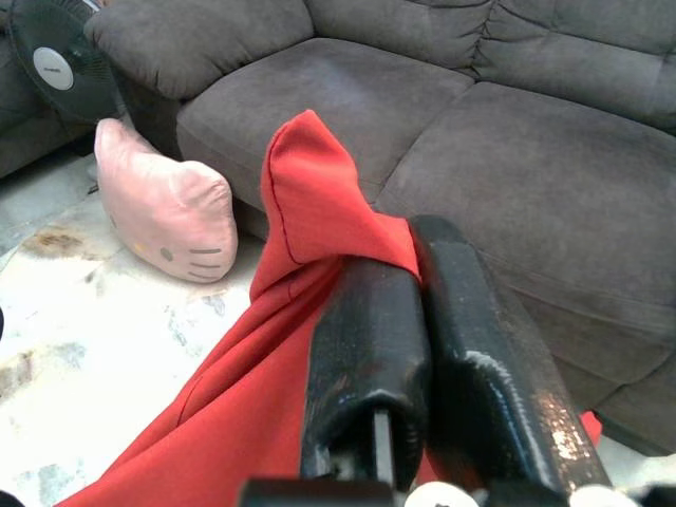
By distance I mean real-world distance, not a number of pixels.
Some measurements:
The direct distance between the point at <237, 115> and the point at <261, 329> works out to 87.0 cm.
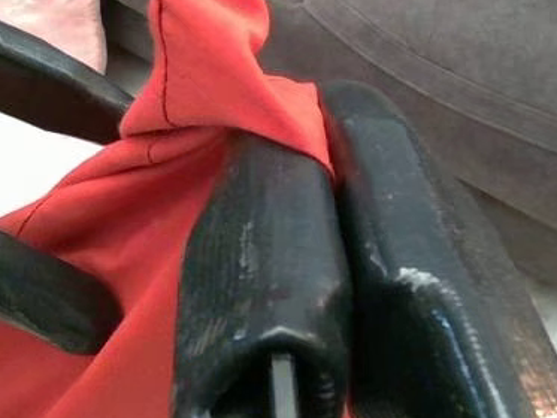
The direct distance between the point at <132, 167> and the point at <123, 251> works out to 2.7 cm.
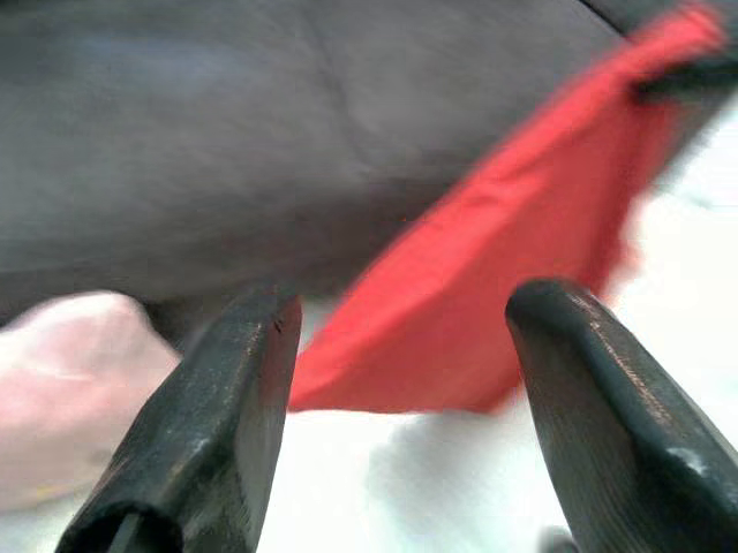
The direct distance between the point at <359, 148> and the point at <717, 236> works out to 87.7 cm.
